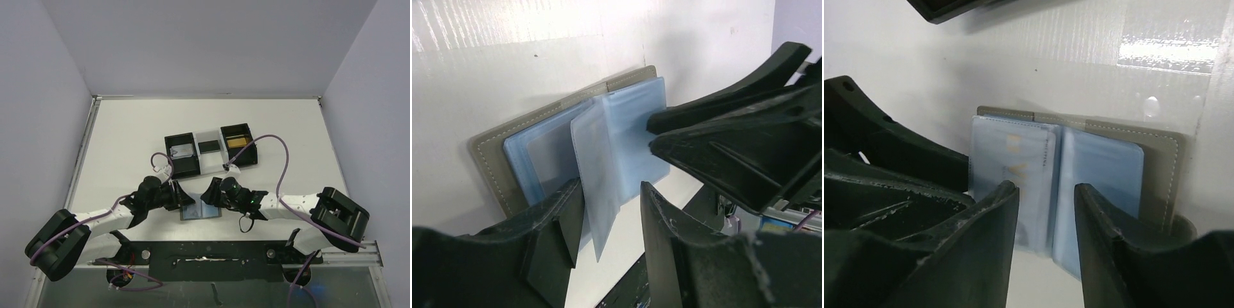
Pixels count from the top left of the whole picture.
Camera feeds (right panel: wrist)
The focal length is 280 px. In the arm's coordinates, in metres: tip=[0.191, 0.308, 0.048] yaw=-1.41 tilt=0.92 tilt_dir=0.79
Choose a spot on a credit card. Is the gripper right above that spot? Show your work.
Credit card: at (1010, 172)
Spot straight below the gripper: (1077, 177)
Error right in the image ≈ -0.046 m
Error up in the image ≈ -0.002 m
Image right, in the arm's axes = (cos(yaw), sin(yaw)) = (cos(-1.41), sin(-1.41)) = (0.160, -0.987)
Image up, in the arm's axes = (-sin(yaw), cos(yaw)) = (0.987, 0.160)
Move = error right × image right + error up × image up = -0.046 × (0.160, -0.987) + (-0.002) × (0.987, 0.160) = (-0.009, 0.045) m
Target = tip + move = (0.191, 0.308) + (-0.009, 0.045) = (0.182, 0.353) m
Distance to move = √((-0.009)² + 0.045²) = 0.046 m
Lined up (within 0.02 m)? 0.046 ≥ 0.02, so no
